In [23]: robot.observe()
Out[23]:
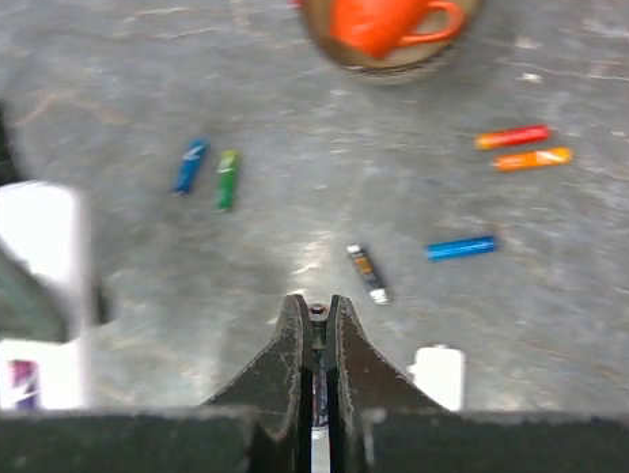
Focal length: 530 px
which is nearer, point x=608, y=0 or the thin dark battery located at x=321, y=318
The thin dark battery located at x=321, y=318.
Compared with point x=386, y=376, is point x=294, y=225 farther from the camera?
Yes.
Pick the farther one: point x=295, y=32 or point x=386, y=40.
Point x=295, y=32.
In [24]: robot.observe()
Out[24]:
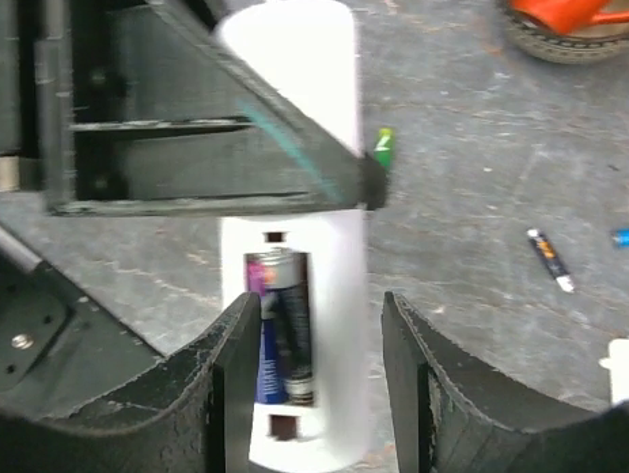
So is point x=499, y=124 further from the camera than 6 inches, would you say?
Yes.
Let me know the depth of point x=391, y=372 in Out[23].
~3.6 inches.
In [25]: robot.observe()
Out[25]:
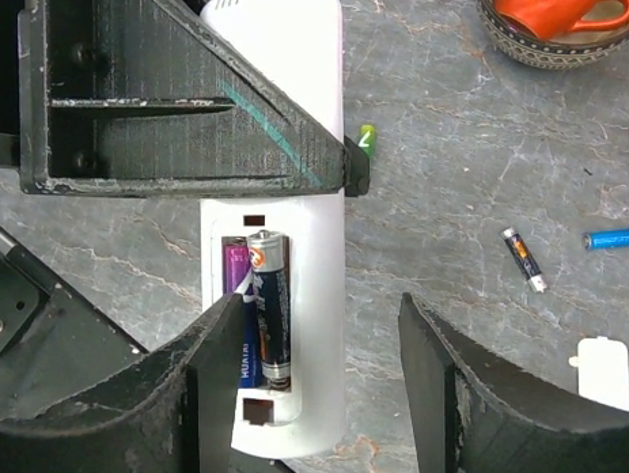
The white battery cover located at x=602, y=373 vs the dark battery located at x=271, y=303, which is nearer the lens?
The dark battery.
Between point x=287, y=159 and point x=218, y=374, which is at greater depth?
Point x=287, y=159.
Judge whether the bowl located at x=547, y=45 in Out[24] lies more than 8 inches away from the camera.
Yes.
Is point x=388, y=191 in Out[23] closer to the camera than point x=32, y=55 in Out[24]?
No.
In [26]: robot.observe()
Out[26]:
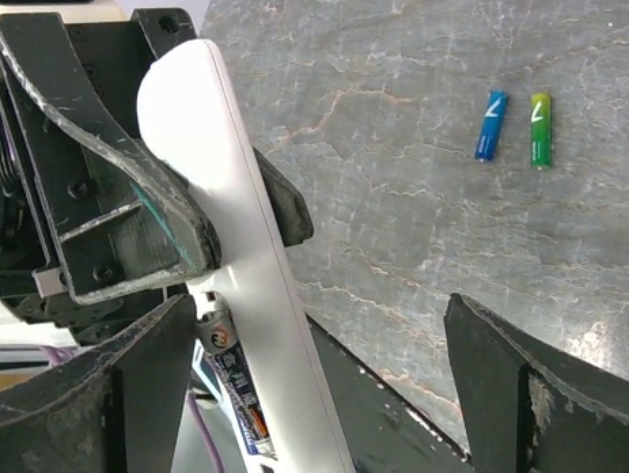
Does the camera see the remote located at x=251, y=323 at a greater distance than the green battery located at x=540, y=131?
No.
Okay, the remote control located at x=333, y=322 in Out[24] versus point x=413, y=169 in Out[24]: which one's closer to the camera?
The remote control located at x=333, y=322 in Out[24].
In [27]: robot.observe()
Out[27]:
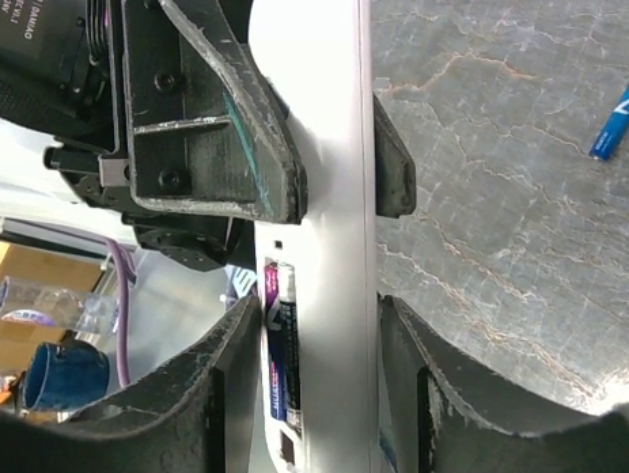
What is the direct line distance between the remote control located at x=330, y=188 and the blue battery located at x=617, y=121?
~9.4 inches.
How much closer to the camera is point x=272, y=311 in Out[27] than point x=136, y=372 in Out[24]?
8.3 inches.
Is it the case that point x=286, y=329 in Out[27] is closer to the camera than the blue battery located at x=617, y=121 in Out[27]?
Yes.
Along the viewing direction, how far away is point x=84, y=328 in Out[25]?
~14.1 inches.
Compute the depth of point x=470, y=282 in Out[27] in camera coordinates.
~13.4 inches.
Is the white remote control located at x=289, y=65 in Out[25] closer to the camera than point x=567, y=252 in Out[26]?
Yes.
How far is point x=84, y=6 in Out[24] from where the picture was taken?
~5.9 inches.
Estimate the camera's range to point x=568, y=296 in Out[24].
~12.3 inches.
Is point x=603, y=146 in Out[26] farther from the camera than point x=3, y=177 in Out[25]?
No.
